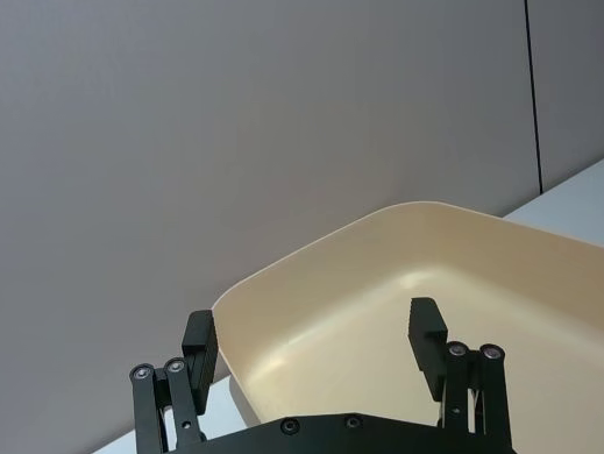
From the camera's point of view, which is nearer: the point at (222, 327) or the point at (30, 263)?
=> the point at (30, 263)
From the camera's point of view, which is nearer: the point at (484, 16) or the point at (207, 356)?
=> the point at (207, 356)
From the camera's point of view, which is nearer: the point at (440, 157) or the point at (28, 381)?
=> the point at (28, 381)
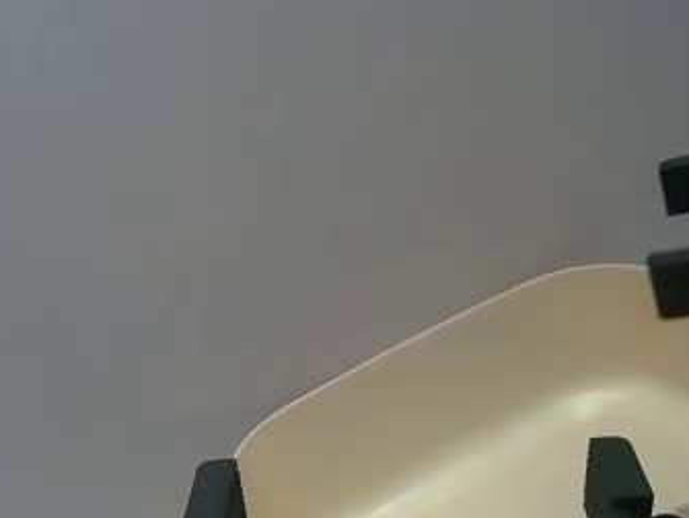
From the camera's point of view, which is nearer: the point at (165, 457) or the point at (552, 305)?
=> the point at (165, 457)
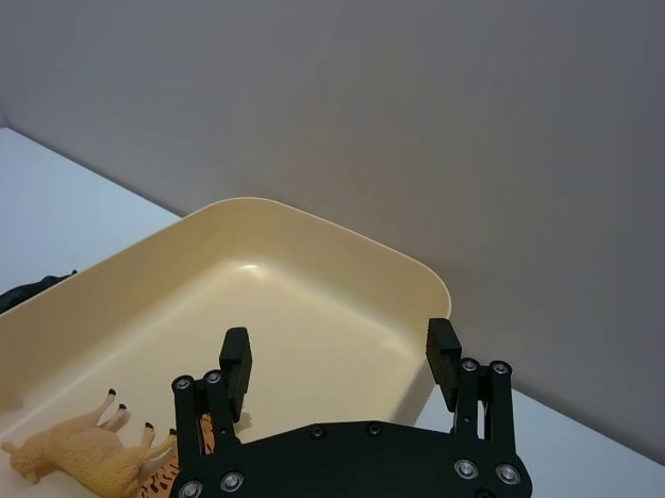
From the camera's point of view, which is nearer: the point at (619, 73) or the point at (597, 405)?
=> the point at (619, 73)
